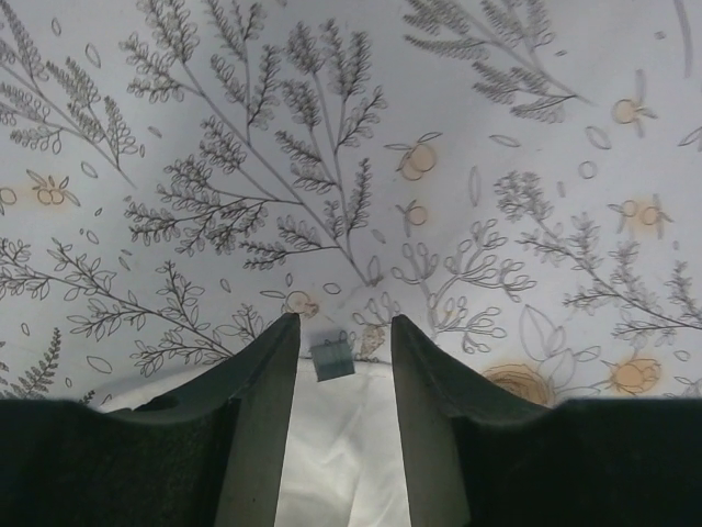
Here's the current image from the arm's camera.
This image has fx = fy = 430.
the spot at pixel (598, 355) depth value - 17.3 cm
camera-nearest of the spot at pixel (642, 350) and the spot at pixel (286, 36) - the spot at pixel (286, 36)
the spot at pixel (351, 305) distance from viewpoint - 16.3 cm
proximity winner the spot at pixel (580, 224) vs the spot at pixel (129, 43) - the spot at pixel (129, 43)
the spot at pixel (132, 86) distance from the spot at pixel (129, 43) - 1.3 cm
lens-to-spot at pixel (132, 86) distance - 14.0 cm
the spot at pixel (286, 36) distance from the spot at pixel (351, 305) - 9.5 cm
